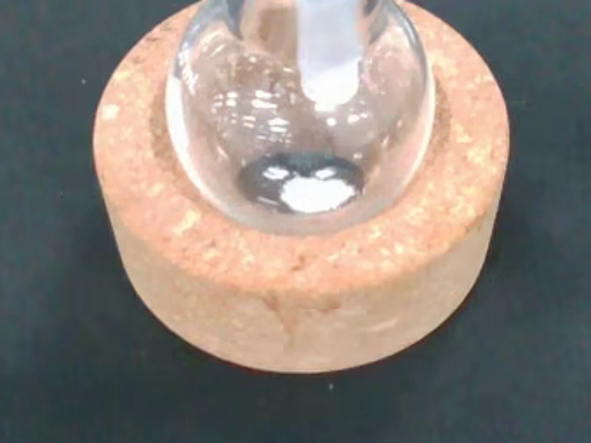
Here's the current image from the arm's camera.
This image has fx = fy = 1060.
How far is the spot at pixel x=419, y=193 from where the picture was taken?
0.189 meters

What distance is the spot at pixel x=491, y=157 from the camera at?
0.194 meters

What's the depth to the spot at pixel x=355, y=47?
0.178 meters

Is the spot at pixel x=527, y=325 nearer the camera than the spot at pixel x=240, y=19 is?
No

